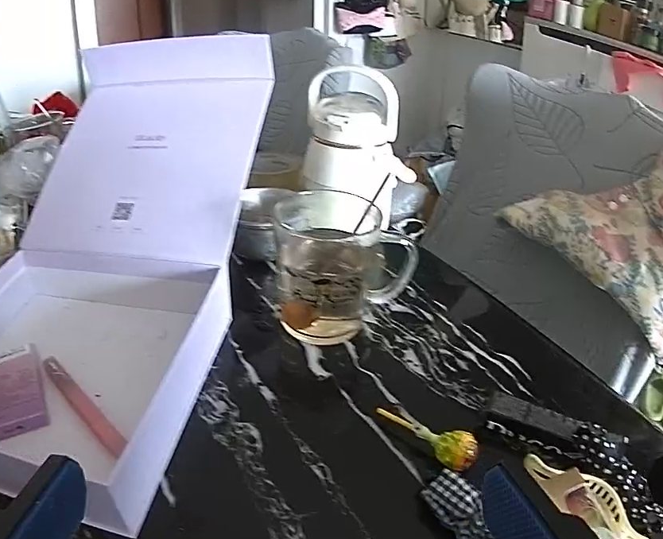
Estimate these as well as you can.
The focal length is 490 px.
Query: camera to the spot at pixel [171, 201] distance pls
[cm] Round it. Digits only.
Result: 43
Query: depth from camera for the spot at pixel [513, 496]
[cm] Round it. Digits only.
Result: 9
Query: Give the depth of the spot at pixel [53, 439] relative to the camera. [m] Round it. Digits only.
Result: 0.30
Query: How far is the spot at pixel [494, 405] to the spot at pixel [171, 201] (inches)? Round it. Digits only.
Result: 13
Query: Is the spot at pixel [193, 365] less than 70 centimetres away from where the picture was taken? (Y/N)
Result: Y
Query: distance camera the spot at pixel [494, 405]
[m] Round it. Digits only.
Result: 0.34
